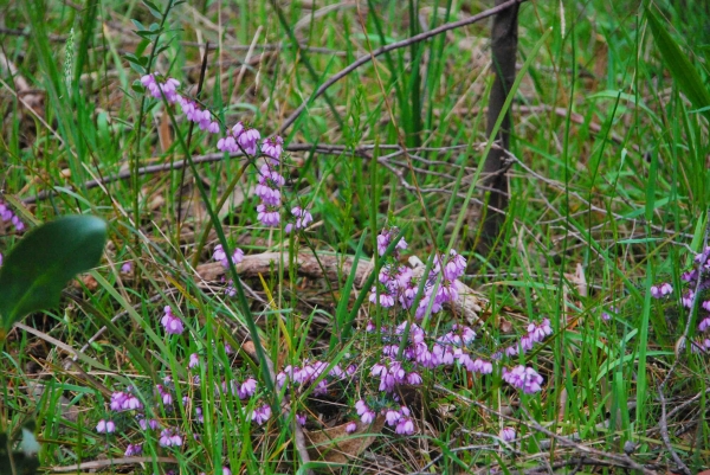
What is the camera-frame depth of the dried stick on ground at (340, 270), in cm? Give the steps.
Opposite edges: (199, 265), (482, 309)
Actual size across the view ≈ 23.7 cm
Apparent size = √((482 − 199)² + (309 − 265)²) = 286 px
Focal length ≈ 5810 px
Depth = focal length × actual size / apparent size = 5810 × 23.7 / 286 = 481.5 cm
